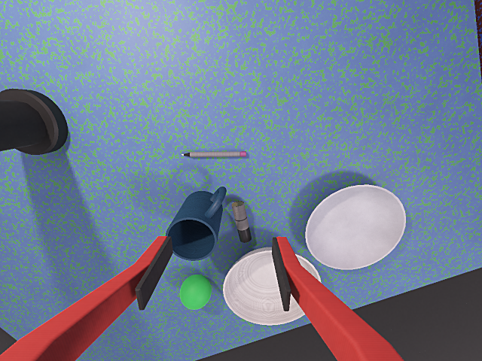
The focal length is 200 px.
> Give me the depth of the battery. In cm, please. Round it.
33
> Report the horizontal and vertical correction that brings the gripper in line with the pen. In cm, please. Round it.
left: 3, up: 1
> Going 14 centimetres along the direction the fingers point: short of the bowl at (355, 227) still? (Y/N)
Y
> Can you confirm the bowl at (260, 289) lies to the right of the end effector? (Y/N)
Y
